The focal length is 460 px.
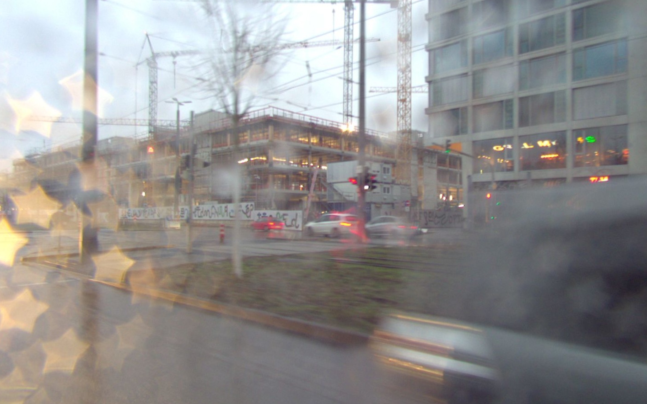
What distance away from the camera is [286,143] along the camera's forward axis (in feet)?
235

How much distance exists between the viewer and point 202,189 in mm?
78750

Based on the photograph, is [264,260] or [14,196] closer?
[264,260]

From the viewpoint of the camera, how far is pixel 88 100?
42.4 feet

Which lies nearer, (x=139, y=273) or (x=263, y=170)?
(x=139, y=273)

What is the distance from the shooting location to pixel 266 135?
259ft

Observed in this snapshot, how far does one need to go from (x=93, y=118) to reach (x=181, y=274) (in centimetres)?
559

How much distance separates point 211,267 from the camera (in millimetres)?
12048

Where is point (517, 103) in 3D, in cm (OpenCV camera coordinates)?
(1665, -821, 3857)

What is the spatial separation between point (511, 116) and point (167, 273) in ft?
117

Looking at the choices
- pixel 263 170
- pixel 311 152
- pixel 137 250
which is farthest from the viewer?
pixel 311 152

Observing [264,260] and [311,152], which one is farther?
[311,152]

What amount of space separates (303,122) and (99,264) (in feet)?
203

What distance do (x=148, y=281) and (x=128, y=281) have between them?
470mm

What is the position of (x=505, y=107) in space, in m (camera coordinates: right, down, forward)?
(15.93, -8.04, 39.41)

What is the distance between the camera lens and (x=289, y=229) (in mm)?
48862

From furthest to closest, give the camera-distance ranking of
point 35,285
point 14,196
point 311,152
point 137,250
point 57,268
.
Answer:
point 311,152 → point 14,196 → point 137,250 → point 57,268 → point 35,285

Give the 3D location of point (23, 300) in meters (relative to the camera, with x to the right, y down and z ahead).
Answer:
(-5.20, 1.66, 8.10)

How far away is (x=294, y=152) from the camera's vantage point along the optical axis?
2901 inches

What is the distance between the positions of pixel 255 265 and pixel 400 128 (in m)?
65.8

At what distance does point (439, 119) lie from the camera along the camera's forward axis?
144ft

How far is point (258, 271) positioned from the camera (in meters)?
11.2

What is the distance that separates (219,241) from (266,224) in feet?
76.0
